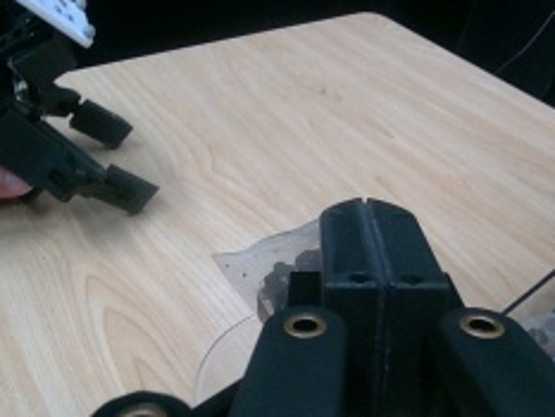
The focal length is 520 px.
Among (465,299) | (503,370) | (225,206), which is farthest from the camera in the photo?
(225,206)

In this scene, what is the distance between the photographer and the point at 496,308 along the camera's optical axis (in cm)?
31.2

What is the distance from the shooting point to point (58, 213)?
0.35 m

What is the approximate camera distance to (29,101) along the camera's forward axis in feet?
1.00

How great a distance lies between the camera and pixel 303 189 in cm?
39.0

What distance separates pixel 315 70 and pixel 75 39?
288 millimetres

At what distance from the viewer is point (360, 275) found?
0.08 metres

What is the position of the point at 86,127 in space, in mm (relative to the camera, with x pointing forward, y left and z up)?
(393, 140, 60)

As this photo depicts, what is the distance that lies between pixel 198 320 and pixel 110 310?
50mm

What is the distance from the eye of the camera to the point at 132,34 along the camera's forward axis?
3.132 feet

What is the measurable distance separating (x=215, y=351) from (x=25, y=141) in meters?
0.15

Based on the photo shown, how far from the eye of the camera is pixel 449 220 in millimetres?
374

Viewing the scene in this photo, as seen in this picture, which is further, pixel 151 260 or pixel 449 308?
pixel 151 260

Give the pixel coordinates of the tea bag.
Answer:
(275, 275)

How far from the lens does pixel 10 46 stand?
293 millimetres

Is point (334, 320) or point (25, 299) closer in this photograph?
point (334, 320)

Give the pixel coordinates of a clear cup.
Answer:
(225, 368)

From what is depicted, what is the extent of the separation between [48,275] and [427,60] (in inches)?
17.79

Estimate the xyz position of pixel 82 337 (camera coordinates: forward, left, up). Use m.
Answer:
(0.283, 0.104, -0.069)
